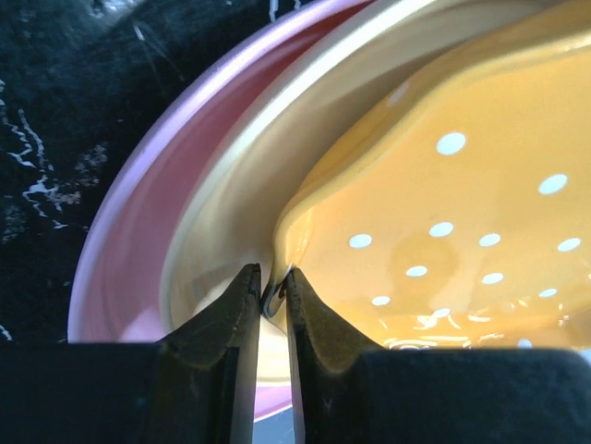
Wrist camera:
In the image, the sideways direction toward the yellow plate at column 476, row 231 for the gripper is right.
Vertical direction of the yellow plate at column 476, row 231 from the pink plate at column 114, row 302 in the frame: up
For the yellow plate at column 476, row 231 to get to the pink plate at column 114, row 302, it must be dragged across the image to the left.
